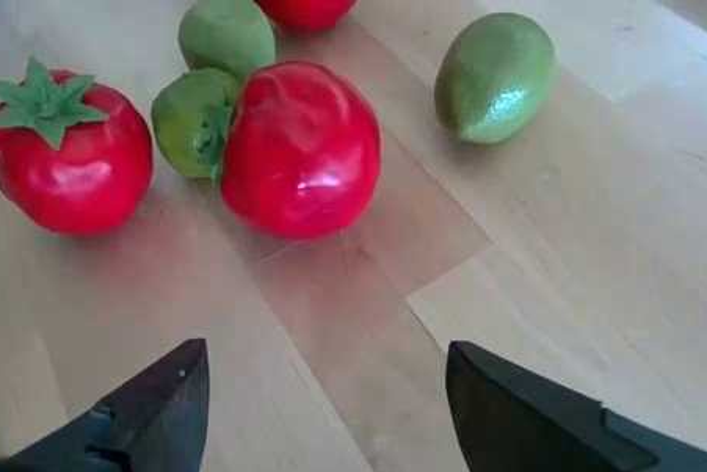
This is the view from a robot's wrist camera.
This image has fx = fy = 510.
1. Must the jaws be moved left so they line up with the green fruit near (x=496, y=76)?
no
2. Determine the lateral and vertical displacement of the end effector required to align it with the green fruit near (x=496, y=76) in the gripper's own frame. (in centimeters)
Shift 7.7 centimeters right and 6.2 centimeters up.
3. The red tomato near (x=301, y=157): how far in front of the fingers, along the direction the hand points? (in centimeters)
That'd be 9.3 centimeters.
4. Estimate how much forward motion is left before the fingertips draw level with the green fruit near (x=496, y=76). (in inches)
5.3 inches.
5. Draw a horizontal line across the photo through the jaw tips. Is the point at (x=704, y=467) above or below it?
In the photo, the point at (x=704, y=467) is below the jaw tips.
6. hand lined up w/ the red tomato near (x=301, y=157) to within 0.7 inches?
no
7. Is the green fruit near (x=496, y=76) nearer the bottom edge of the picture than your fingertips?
No.
